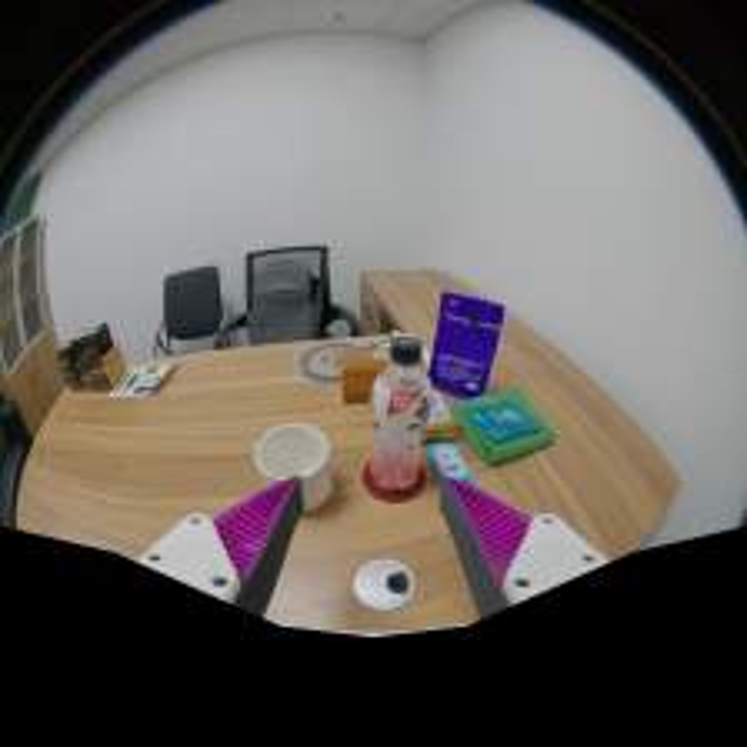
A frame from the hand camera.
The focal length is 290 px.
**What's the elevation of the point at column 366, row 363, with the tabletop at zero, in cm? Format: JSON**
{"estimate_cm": 7.6}

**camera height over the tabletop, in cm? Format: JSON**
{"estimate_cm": 34.0}

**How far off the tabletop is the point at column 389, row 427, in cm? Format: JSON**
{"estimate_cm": 12.8}

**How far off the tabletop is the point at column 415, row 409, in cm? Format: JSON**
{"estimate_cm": 15.1}

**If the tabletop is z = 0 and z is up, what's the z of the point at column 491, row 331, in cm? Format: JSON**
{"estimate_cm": 14.2}

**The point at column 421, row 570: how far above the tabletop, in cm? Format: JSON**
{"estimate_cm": 0.0}

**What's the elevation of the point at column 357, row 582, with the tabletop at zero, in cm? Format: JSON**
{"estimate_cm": 0.0}

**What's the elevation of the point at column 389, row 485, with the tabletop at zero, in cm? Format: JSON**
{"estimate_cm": 2.1}

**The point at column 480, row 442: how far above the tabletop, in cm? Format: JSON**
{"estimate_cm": 1.8}

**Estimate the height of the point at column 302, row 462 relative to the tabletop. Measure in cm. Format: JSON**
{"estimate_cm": 3.1}

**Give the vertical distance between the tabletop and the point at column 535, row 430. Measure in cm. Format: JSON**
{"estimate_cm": 3.1}

